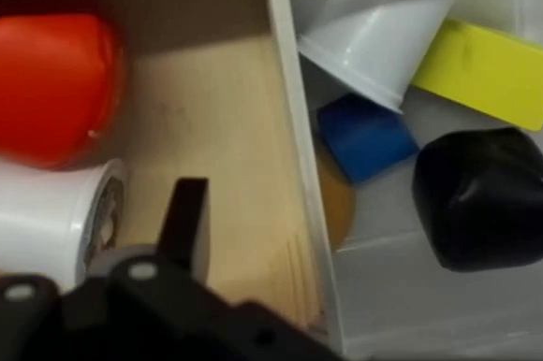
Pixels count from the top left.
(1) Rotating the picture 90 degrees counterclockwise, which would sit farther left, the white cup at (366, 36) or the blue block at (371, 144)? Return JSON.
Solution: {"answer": "the white cup"}
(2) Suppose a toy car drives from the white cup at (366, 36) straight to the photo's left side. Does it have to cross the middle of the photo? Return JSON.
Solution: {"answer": "yes"}
